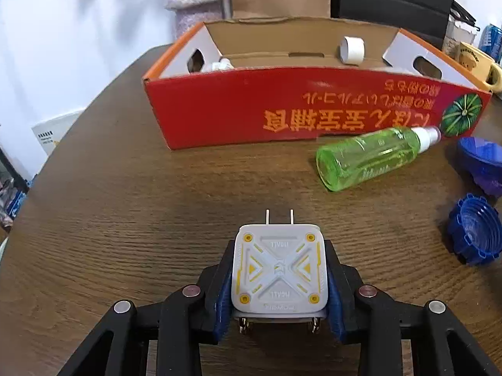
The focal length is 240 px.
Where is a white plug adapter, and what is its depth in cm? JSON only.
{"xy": [279, 271], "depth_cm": 9.1}
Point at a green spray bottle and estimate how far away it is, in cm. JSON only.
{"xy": [369, 157], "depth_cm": 15.0}
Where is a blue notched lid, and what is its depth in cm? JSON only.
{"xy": [476, 234], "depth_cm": 13.2}
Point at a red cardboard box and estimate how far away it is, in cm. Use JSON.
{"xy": [300, 117], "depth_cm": 18.0}
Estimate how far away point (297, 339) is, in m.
0.103
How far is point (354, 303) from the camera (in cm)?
7.2
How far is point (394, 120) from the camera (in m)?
0.187
